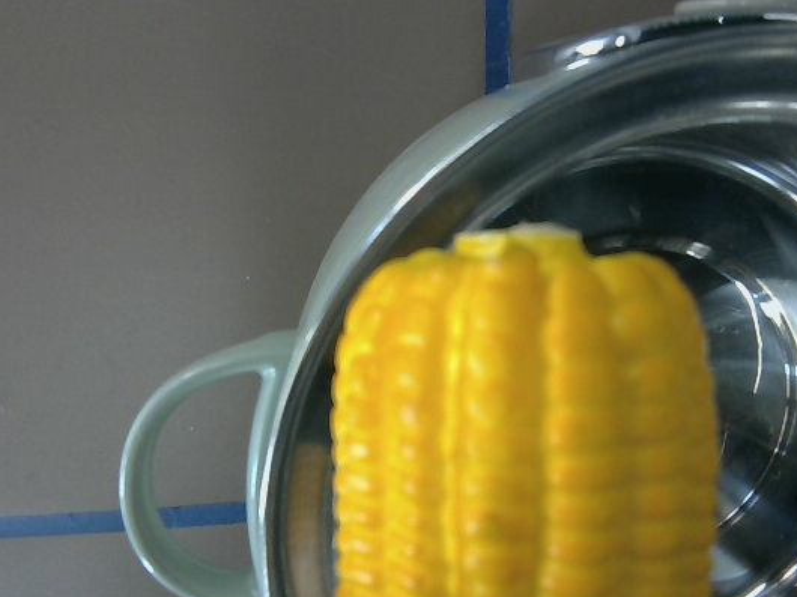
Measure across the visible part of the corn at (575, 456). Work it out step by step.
Actual size: about 5.5 cm
Edge pixels: (334, 456), (716, 456)
Size in pixels = 716 - 334 = 382 px
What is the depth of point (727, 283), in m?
0.260
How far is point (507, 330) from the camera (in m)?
0.093
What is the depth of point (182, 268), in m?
0.282
